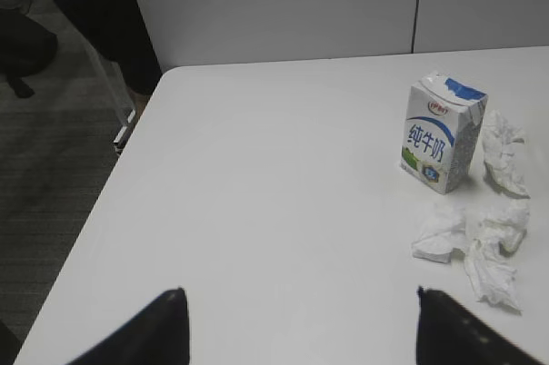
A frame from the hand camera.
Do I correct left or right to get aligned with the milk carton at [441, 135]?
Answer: Right for the milk carton at [441, 135].
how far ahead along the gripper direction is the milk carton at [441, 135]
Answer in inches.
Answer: Roughly 13.6 in ahead of the tips.
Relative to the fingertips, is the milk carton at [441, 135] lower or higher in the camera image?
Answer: In the camera image, the milk carton at [441, 135] appears higher than the fingertips.
